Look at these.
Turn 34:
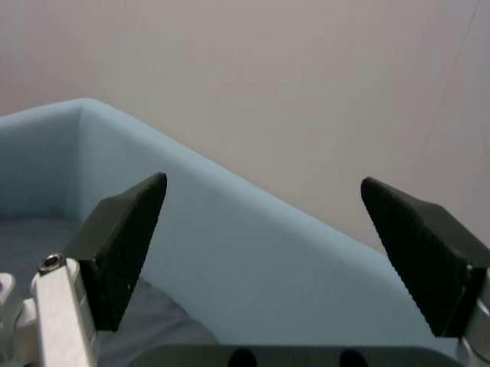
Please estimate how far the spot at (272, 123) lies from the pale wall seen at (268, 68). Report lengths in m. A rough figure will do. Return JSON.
{"value_m": 0.08}
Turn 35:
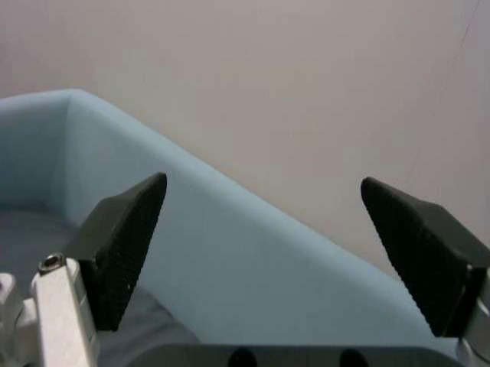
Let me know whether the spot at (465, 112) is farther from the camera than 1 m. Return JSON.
{"value": false}
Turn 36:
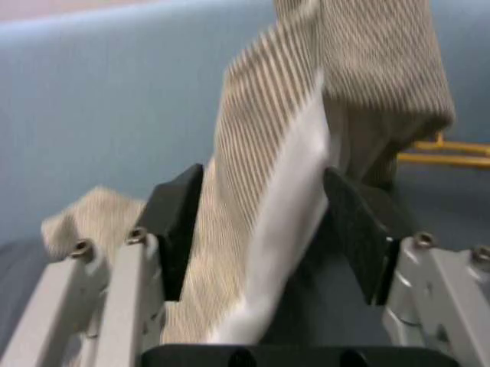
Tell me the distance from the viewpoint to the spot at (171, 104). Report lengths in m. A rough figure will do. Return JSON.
{"value_m": 0.60}
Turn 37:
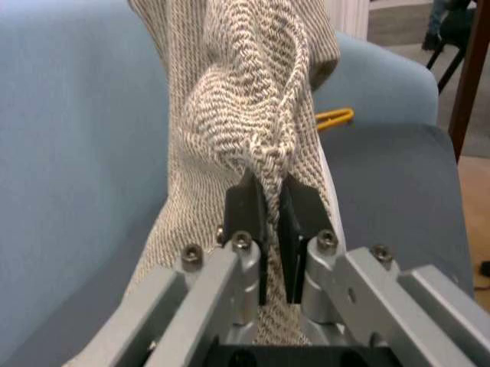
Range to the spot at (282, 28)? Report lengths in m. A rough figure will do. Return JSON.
{"value_m": 0.14}
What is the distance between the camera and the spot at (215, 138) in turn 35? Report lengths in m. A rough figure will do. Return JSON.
{"value_m": 0.85}
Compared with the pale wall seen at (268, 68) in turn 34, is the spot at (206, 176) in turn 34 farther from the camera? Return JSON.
{"value": false}
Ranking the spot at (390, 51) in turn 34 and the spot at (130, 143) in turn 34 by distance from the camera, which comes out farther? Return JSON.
{"value": "spot at (130, 143) in turn 34"}
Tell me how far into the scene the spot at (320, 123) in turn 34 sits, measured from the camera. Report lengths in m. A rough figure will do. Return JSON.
{"value_m": 0.44}
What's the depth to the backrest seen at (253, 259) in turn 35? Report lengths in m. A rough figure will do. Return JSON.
{"value_m": 0.73}
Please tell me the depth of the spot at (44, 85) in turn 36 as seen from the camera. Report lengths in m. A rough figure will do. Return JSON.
{"value_m": 0.53}
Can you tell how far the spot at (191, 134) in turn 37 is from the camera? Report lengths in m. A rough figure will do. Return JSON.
{"value_m": 0.15}
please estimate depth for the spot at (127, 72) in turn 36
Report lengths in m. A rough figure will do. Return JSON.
{"value_m": 0.56}
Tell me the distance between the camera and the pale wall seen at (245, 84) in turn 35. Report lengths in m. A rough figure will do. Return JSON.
{"value_m": 0.80}
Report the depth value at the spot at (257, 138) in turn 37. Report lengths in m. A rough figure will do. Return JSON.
{"value_m": 0.13}
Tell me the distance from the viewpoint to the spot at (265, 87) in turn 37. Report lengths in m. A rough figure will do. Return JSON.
{"value_m": 0.13}
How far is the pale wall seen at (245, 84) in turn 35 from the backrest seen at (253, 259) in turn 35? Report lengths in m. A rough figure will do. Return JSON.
{"value_m": 0.41}
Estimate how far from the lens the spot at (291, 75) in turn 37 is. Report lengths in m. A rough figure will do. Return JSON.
{"value_m": 0.14}
